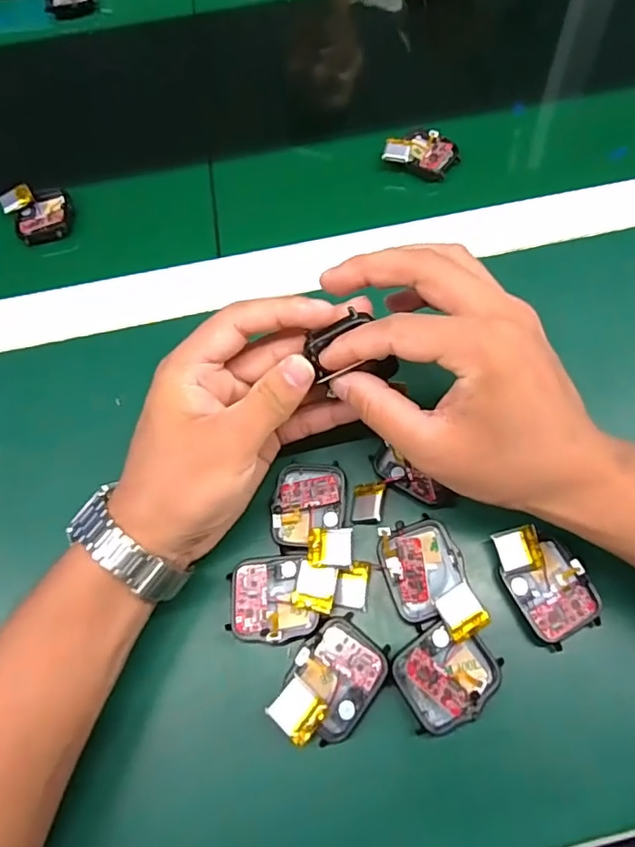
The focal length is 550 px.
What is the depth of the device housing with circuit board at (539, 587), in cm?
27.0
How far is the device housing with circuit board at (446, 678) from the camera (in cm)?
25.5
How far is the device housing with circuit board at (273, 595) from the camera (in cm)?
26.9
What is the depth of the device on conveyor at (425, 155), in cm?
41.4
